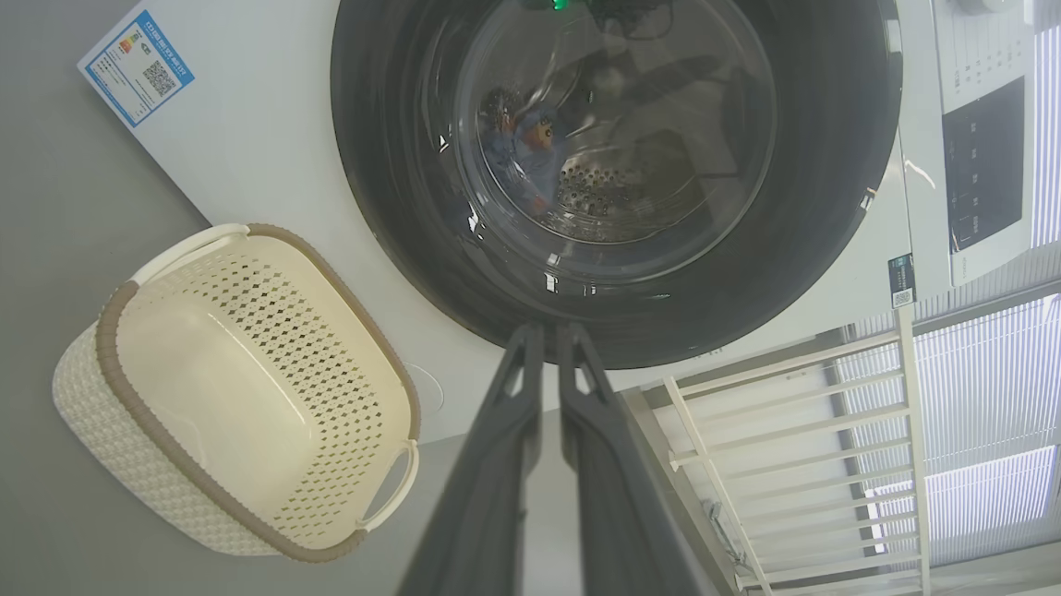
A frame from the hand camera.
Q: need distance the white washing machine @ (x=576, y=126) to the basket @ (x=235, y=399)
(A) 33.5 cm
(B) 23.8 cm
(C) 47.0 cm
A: C
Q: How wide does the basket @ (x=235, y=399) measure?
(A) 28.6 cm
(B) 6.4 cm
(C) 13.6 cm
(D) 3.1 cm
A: A
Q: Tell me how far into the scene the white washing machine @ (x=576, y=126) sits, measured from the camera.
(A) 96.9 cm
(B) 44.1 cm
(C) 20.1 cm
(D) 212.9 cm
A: B
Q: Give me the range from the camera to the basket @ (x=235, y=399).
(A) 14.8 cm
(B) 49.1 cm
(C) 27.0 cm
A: B
